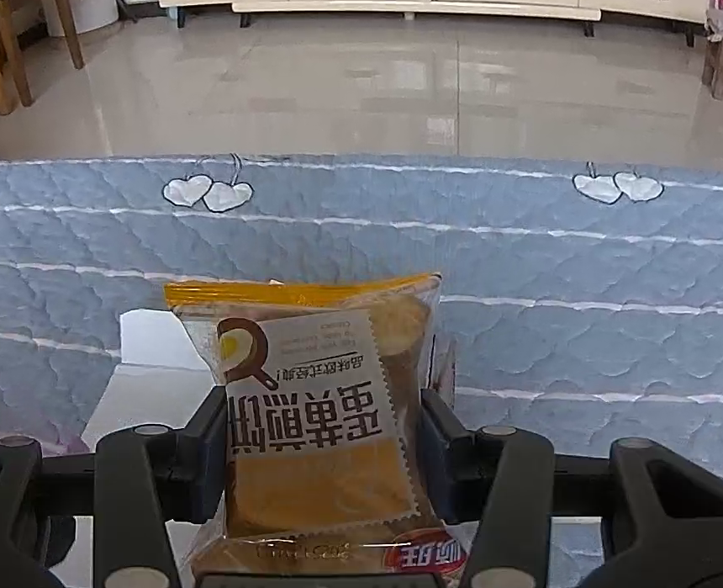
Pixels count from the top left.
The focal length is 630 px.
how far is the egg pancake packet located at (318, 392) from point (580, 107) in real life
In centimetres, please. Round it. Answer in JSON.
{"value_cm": 176}
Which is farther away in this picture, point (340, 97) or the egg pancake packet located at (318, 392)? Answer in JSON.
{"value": "point (340, 97)"}
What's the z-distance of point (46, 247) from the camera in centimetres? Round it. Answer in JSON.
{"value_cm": 37}
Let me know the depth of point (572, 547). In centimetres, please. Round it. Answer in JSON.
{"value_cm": 20}
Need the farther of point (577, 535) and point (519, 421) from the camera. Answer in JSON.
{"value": "point (519, 421)"}
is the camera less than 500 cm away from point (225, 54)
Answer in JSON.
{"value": true}
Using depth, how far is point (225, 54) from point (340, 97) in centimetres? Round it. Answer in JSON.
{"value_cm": 61}
